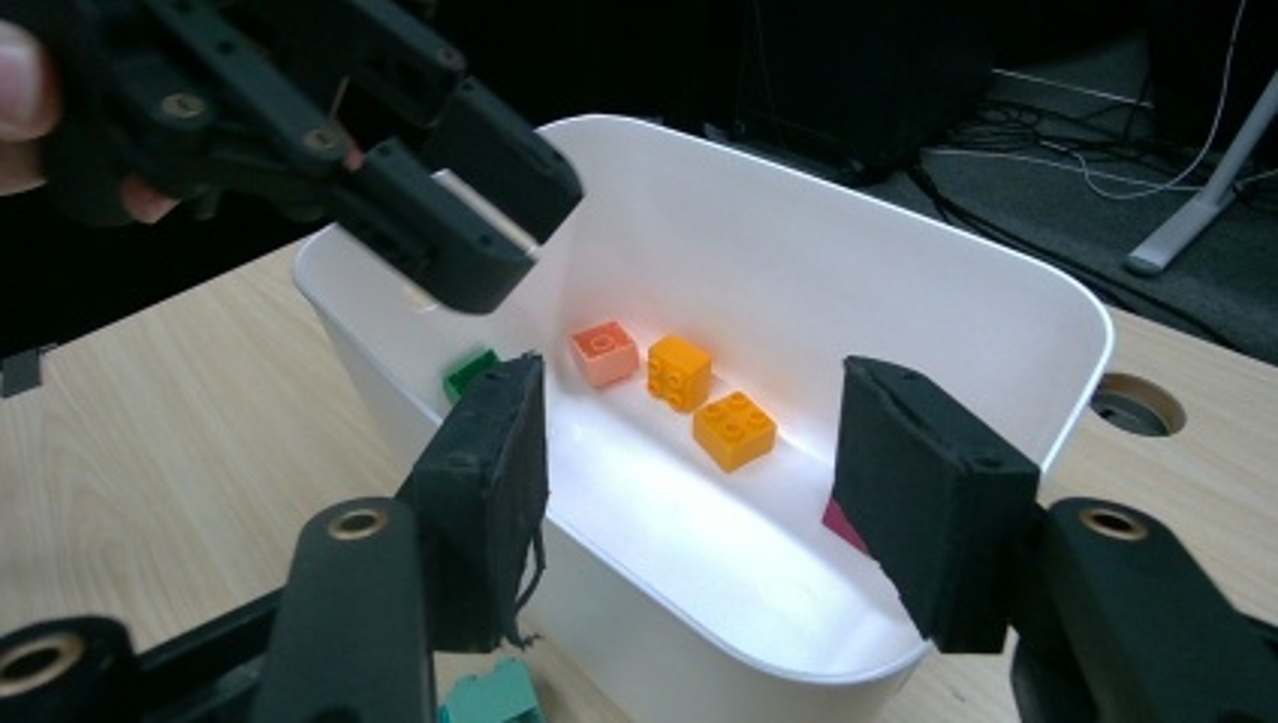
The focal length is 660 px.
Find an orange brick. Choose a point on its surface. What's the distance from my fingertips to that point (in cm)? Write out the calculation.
Where the fingertips would meet: at (689, 398), depth ≈ 11.2 cm
Orange brick: at (733, 429), depth ≈ 33.7 cm
Ahead = object depth - fingertip depth = 33.7 - 11.2 = 22.5 cm
Right of the fingertips ≈ 4.0 cm
Down from the fingertips ≈ 2.9 cm
Straight-line distance = sqrt(ahead^2 + right^2 + down^2) = sqrt(22.5^2 + 4.0^2 + 2.9^2) = 23.0 cm
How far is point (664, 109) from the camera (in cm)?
171.4
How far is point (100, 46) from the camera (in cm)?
10.9
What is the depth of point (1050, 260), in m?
1.505
